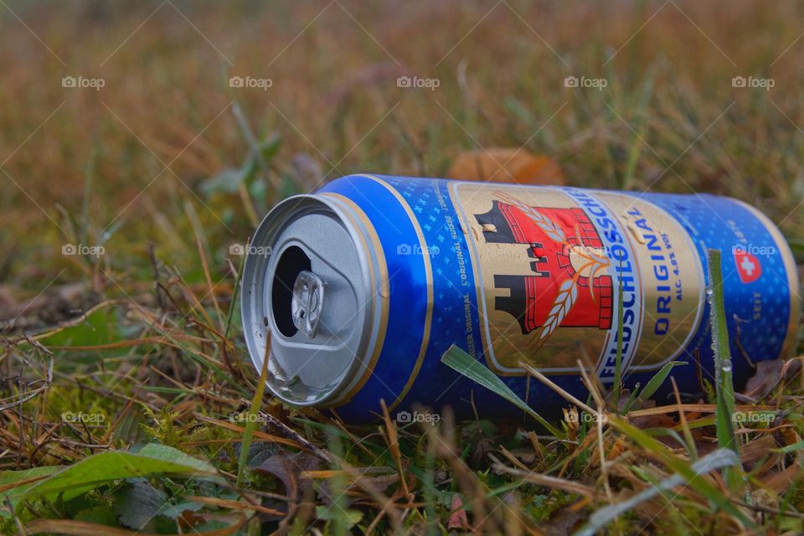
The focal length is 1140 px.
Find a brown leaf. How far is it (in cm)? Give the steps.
Location: (506, 167)
Opposite edges: (452, 163), (560, 170)
Size in pixels = √((560 - 452)² + (170 - 163)²) = 108 px
True size ≈ 4.1 cm
Distance = focal length × true size / size in pixels = 1140 × 4.1 / 108 = 43.3 cm
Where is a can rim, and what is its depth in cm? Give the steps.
Location: (260, 309)
Opposite edges: (291, 197), (296, 404)
Size in pixels = √((296 - 291)² + (404 - 197)²) = 207 px
True size ≈ 5.6 cm
Distance = focal length × true size / size in pixels = 1140 × 5.6 / 207 = 30.8 cm
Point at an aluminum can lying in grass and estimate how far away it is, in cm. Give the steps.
Location: (502, 292)
Opposite edges: (242, 301), (795, 284)
Size in pixels = √((795 - 242)² + (301 - 284)²) = 553 px
True size ≈ 14.4 cm
Distance = focal length × true size / size in pixels = 1140 × 14.4 / 553 = 29.7 cm
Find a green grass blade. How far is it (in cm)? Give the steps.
Location: (721, 365)
Opposite edges: (713, 249), (734, 489)
Size in pixels = √((734 - 713)² + (489 - 249)²) = 241 px
True size ≈ 5.6 cm
Distance = focal length × true size / size in pixels = 1140 × 5.6 / 241 = 26.5 cm
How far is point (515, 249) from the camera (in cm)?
29.3
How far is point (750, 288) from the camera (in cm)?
32.2
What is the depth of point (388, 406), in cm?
28.4
